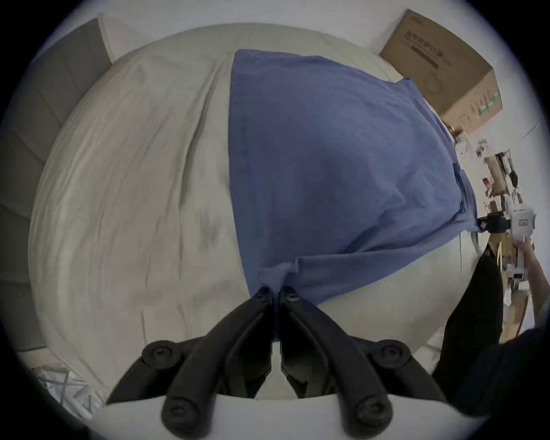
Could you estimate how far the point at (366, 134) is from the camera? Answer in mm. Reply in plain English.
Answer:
Looks like 192mm.
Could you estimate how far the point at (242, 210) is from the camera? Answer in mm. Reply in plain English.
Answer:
Looks like 141mm.
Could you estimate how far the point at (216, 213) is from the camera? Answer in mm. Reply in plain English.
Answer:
Looks like 139mm.
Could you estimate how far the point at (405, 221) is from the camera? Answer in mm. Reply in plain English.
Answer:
Looks like 159mm.
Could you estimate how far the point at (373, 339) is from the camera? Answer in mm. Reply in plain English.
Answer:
Looks like 129mm.
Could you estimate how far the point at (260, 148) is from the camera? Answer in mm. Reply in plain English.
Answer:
Looks like 162mm.
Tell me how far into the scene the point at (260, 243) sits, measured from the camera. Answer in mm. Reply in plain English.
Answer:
Close to 135mm.
